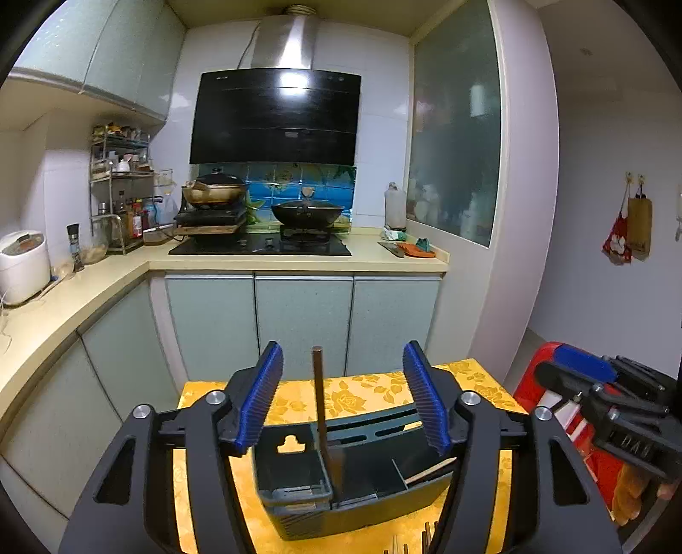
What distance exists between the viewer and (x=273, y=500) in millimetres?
141

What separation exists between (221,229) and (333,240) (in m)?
0.526

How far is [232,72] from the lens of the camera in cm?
92.8

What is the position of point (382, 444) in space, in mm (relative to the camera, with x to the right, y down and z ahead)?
(39, 150, 209)

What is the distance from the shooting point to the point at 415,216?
1.343m

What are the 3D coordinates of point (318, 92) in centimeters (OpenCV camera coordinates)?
(-11.2, -95.6, 105.9)

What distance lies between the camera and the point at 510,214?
70.0 centimetres

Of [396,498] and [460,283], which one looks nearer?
[396,498]

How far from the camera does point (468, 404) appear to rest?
0.072 m

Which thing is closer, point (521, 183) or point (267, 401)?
point (267, 401)

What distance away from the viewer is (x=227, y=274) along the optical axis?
2.920 feet

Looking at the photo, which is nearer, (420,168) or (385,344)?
(385,344)

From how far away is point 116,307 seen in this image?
1.982 ft

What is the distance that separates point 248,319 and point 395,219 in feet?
3.035

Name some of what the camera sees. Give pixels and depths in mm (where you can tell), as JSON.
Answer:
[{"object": "utensil holder", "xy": [358, 490]}, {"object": "dark chopstick", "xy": [320, 409], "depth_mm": 176}]

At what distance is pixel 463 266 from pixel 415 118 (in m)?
0.937

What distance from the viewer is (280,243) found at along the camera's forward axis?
1094mm

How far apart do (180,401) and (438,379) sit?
0.486 m
